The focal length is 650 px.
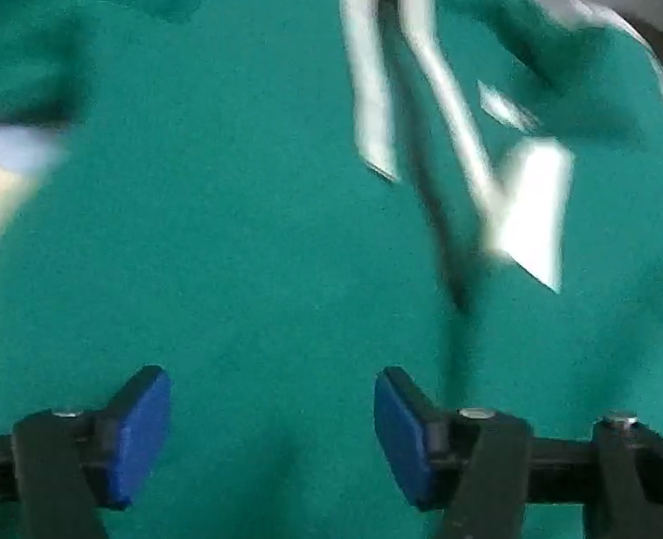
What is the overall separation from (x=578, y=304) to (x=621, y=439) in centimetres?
22.1

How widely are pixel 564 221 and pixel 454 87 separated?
0.462 feet

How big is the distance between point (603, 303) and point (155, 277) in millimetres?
218

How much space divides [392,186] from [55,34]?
0.183 m

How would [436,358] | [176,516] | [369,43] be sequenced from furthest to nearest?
1. [369,43]
2. [436,358]
3. [176,516]

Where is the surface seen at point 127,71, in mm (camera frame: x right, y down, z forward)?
(-86, -84, 260)

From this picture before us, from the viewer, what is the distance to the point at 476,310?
0.280 metres

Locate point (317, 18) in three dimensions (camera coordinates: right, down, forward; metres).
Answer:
(-0.008, -0.162, 0.401)

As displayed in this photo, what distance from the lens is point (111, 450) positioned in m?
0.099

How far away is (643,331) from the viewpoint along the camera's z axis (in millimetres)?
301

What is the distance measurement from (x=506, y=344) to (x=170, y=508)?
0.510ft

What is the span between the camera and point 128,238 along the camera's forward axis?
0.223 metres

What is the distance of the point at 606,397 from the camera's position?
0.271 metres

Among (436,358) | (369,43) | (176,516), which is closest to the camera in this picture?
(176,516)

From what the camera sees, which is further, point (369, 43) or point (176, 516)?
point (369, 43)

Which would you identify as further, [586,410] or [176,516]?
[586,410]

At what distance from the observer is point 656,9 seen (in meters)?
2.184

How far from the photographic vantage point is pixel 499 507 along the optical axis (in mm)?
78

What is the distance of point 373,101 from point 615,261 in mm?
170

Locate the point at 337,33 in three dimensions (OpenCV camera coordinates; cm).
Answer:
(0.5, -15.4, 40.8)

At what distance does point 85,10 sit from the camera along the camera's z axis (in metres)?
0.262

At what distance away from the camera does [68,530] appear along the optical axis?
6.8 cm

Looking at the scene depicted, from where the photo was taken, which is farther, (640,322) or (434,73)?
(434,73)
